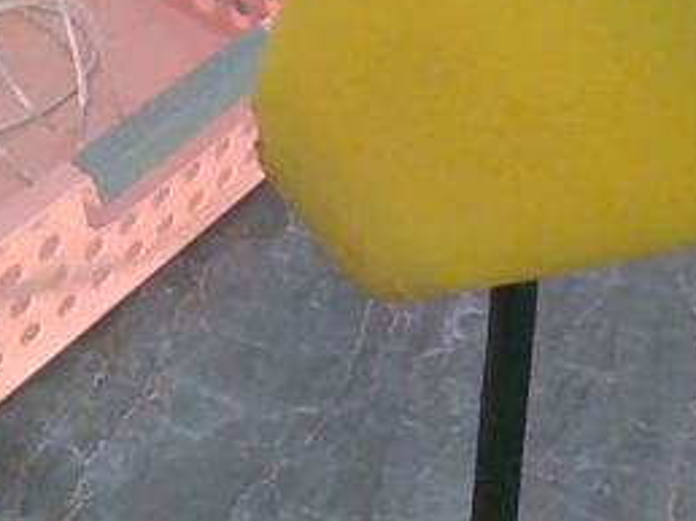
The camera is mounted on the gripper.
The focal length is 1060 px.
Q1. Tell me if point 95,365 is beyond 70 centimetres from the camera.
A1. No.

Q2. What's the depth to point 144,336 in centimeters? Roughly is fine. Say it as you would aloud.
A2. Thirty-eight centimetres.

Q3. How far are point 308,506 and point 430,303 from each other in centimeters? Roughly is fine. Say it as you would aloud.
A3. Nine centimetres.

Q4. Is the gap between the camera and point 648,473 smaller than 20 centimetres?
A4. No.

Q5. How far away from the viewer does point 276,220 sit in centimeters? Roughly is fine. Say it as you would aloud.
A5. Forty-one centimetres.

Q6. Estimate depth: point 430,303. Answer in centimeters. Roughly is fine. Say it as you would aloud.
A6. Thirty-nine centimetres.

